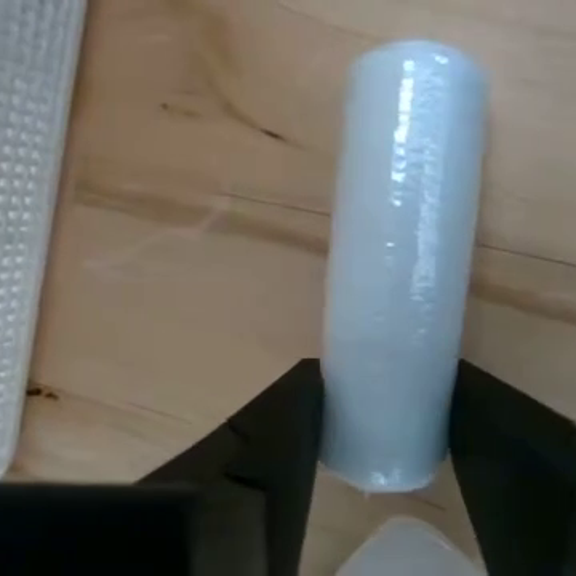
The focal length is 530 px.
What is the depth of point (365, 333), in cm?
9.2
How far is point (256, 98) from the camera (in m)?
0.115
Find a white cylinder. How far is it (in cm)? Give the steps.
Position in the image: (405, 213)
Opposite edges: (373, 491), (425, 42)
Size in the image = √((425 − 373)² + (491 − 42)²) = 452 px
Actual size ≈ 7.7 cm
Distance from the camera = focal length × actual size / size in the image = 530 × 7.7 / 452 = 9.0 cm
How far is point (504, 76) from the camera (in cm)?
10.0
